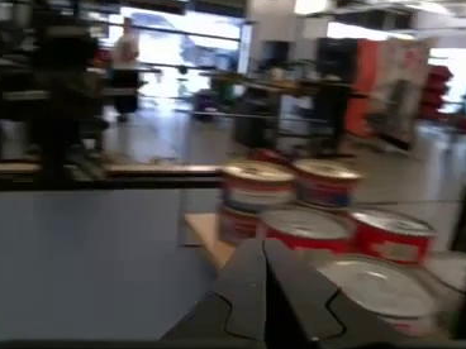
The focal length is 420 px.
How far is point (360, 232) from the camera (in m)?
0.401
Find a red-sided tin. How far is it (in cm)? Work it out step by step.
Position in the image: (394, 237)
Opposite edges: (351, 225), (429, 247)
Size in the image = sqrt((429 - 351)^2 + (247 - 225)^2) = 81 px
Real size: about 7.2 cm
Depth = focal length * real size / size in the image = 420 * 7.2 / 81 = 37.3 cm
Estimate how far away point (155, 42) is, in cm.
490.7
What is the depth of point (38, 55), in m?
0.583
